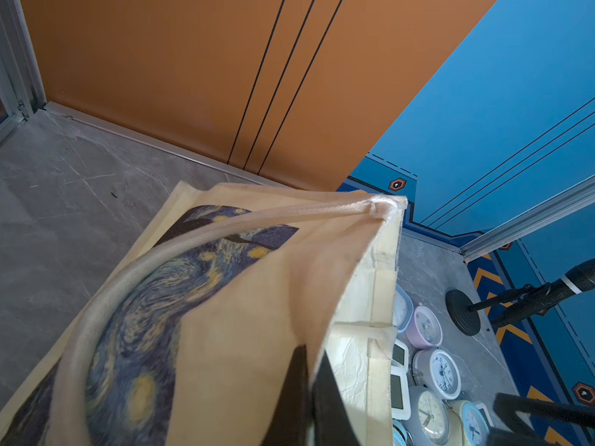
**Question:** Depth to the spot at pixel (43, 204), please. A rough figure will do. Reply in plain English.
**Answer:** The picture puts the spot at pixel (43, 204) at a depth of 37 cm.

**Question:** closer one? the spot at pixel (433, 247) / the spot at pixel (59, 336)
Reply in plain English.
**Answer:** Comparing how far the spot at pixel (433, 247) and the spot at pixel (59, 336) are from the camera, the nearer is the spot at pixel (59, 336).

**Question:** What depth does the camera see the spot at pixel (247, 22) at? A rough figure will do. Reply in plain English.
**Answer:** Measured from the camera, the spot at pixel (247, 22) is 38 cm away.

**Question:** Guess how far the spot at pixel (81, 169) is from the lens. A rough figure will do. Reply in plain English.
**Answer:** Seen from the camera, the spot at pixel (81, 169) lies at a depth of 42 cm.

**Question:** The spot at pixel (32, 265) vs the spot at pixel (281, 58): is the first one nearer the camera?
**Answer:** Yes

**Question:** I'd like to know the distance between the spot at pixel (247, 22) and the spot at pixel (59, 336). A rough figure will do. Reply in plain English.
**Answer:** The 3D distance between the spot at pixel (247, 22) and the spot at pixel (59, 336) comes to 46 cm.

